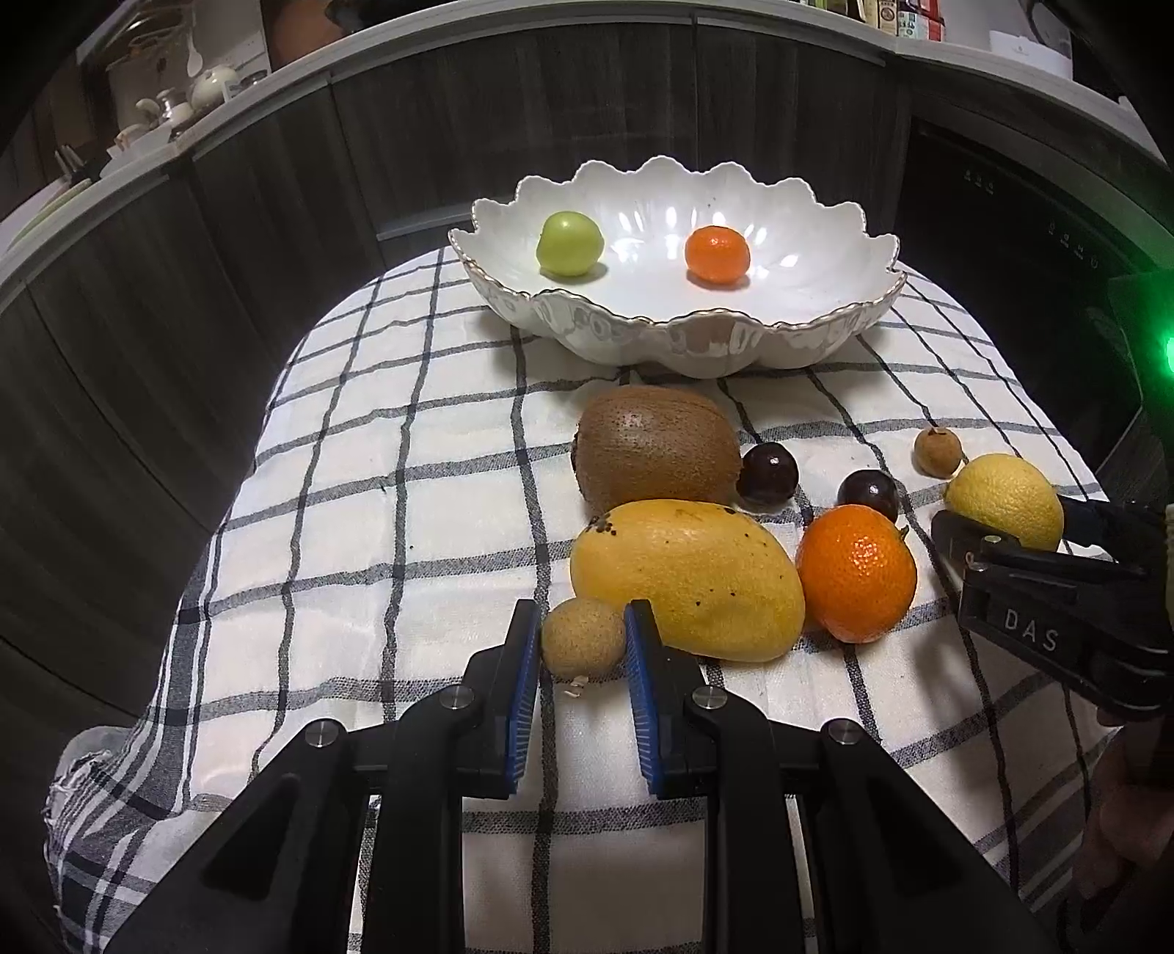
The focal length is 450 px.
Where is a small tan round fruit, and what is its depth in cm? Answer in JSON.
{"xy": [580, 630], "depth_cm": 10.8}
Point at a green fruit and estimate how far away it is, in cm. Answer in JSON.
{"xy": [572, 240], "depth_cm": 26.9}
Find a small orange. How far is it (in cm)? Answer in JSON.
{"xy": [853, 561], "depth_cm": 12.0}
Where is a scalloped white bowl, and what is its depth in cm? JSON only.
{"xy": [821, 279], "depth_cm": 26.2}
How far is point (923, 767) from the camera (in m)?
0.104
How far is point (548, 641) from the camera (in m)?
0.109
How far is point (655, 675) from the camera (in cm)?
8.5
